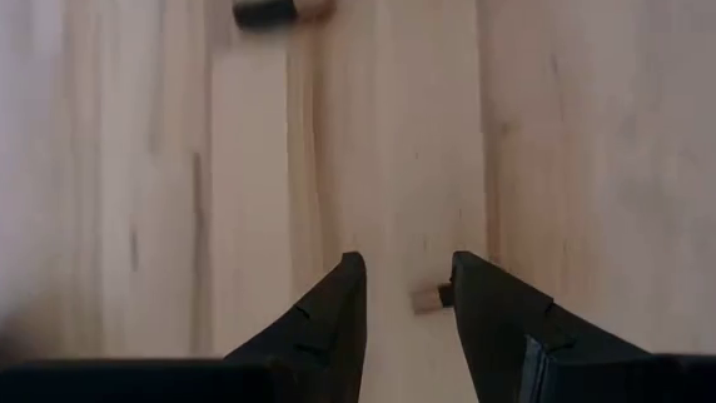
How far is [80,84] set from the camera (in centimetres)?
23.0

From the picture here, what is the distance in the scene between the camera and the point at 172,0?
0.711ft

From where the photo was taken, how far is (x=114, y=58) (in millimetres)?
225

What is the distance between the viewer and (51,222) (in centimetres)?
23.4

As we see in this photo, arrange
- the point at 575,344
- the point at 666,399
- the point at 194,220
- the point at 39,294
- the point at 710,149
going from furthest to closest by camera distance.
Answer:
the point at 39,294 > the point at 194,220 > the point at 710,149 > the point at 575,344 > the point at 666,399

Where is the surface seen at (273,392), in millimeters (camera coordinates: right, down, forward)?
(-8, 18, 38)

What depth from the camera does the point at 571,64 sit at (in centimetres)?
17.0

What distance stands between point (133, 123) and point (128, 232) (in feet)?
0.195

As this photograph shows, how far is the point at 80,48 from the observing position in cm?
23.1

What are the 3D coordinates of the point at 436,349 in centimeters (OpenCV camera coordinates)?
(3.5, 6.7, 18.2)

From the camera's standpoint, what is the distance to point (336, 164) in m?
0.194

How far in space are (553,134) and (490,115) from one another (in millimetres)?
28

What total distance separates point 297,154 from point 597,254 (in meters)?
0.141

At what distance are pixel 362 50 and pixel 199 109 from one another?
90 millimetres

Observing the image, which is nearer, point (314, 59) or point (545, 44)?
point (545, 44)

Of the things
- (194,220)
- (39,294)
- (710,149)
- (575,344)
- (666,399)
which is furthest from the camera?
(39,294)

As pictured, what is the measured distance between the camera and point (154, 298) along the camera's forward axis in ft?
0.711

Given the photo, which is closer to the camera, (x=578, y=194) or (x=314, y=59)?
(x=578, y=194)

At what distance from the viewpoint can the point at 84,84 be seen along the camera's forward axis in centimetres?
23.0

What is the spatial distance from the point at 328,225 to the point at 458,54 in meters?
0.099

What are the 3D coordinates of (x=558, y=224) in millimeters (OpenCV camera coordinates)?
(86, 10, 170)

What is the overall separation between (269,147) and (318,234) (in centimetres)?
5.0

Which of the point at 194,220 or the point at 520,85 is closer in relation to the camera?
the point at 520,85
